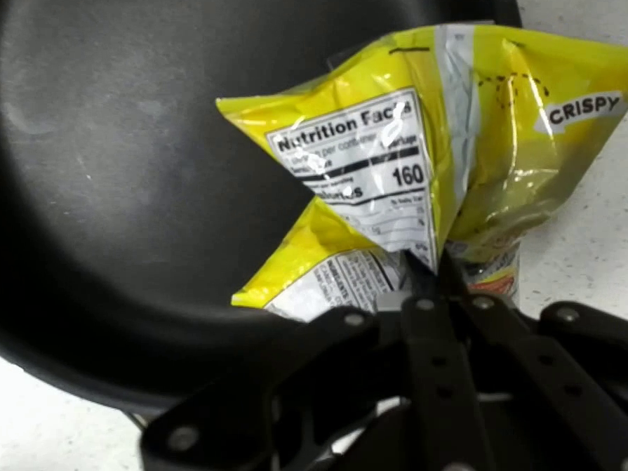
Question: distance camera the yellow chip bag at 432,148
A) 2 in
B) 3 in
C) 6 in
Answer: C) 6 in

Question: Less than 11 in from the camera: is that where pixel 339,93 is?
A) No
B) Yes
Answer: B) Yes

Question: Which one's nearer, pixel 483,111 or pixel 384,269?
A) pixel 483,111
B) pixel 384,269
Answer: A) pixel 483,111

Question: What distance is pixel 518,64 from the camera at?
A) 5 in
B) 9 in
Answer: A) 5 in

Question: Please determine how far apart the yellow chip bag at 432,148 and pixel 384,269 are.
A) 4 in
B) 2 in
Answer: B) 2 in

